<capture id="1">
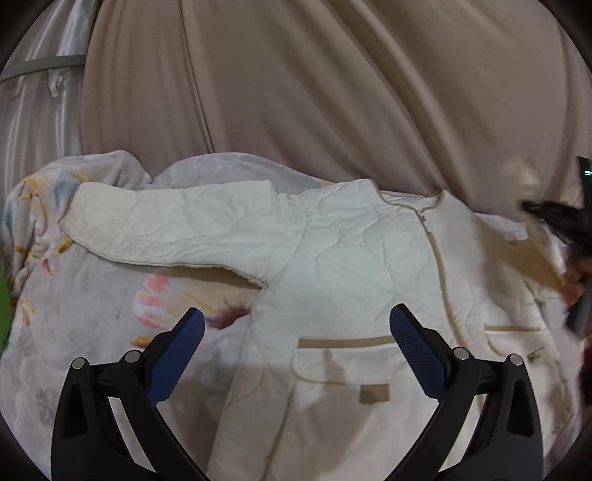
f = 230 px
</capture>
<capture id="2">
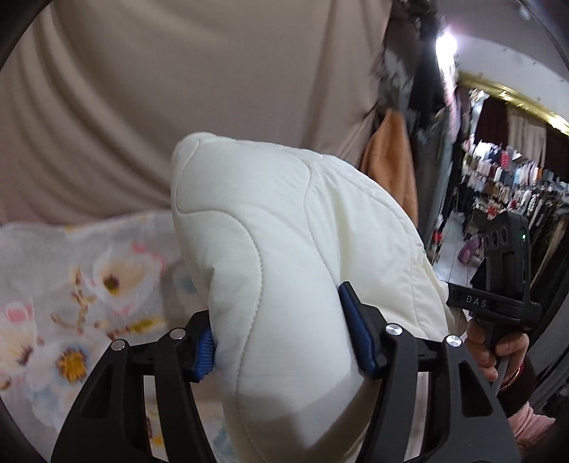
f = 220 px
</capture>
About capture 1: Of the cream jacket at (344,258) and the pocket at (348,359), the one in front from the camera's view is the pocket.
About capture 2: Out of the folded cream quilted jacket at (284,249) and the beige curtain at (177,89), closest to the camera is the folded cream quilted jacket.
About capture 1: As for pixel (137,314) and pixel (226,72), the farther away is pixel (226,72).
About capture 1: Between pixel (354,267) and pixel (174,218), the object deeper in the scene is pixel (174,218).
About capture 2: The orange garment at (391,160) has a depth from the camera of 73.9 centimeters.
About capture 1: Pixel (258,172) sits 43.0 centimeters from the camera.
